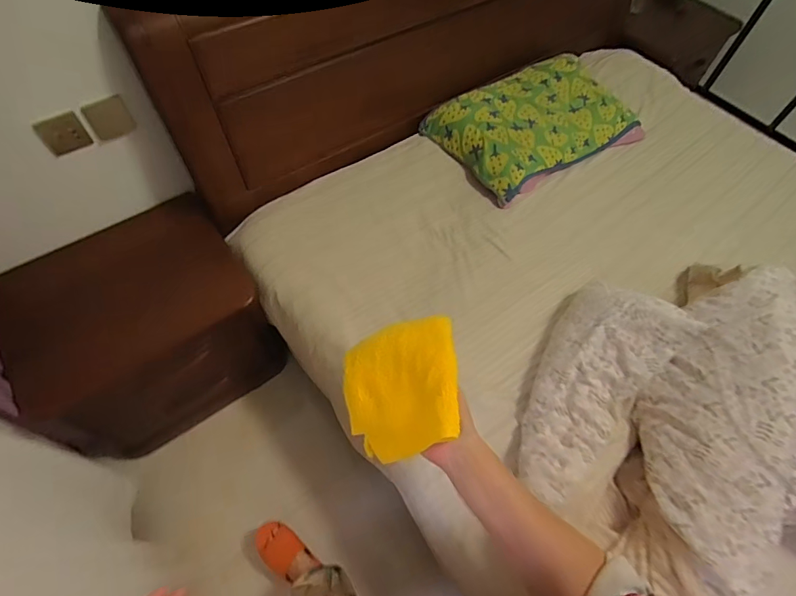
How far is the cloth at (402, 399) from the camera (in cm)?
55.2
